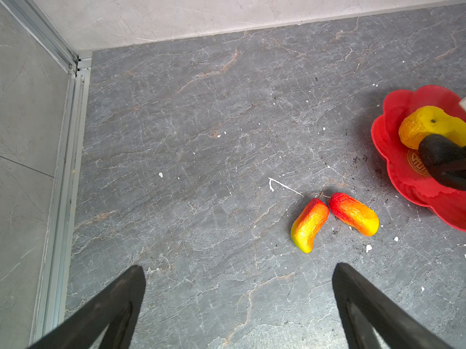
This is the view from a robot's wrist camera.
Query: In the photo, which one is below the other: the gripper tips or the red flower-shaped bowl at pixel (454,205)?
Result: In the photo, the gripper tips are below the red flower-shaped bowl at pixel (454,205).
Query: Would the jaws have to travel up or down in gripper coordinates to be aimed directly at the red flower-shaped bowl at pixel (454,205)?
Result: It's down.
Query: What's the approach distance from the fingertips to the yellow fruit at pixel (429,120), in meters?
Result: Something like 0.271 meters.
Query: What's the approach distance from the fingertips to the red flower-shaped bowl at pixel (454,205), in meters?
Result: Something like 0.202 meters.
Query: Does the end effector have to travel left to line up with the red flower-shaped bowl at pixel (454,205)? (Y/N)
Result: N
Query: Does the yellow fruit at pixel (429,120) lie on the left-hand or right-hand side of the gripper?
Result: Should be right.
